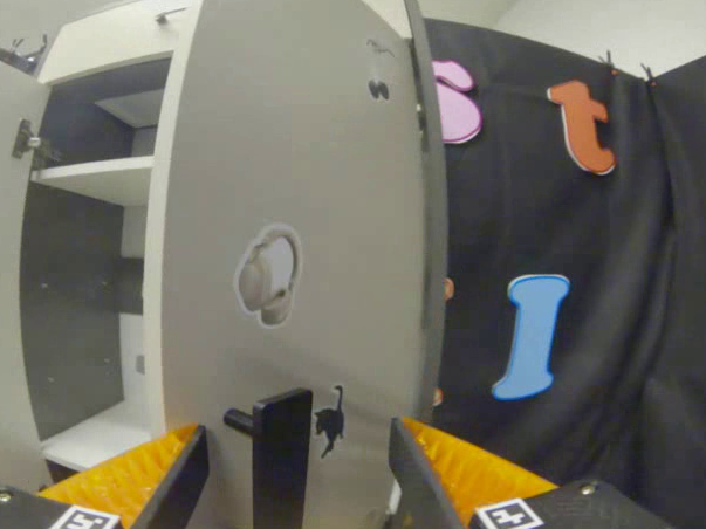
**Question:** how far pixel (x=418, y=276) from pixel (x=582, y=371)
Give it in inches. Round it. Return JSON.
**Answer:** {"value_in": 28}

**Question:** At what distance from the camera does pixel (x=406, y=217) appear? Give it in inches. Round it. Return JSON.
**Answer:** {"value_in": 12}

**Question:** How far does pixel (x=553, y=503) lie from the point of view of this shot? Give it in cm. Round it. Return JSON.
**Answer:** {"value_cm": 7}

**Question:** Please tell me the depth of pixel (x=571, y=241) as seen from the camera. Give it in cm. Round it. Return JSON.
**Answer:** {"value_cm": 74}

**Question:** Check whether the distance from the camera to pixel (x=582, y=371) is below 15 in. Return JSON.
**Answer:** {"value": false}

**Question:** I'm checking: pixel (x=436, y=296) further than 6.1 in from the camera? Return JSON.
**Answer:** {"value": true}

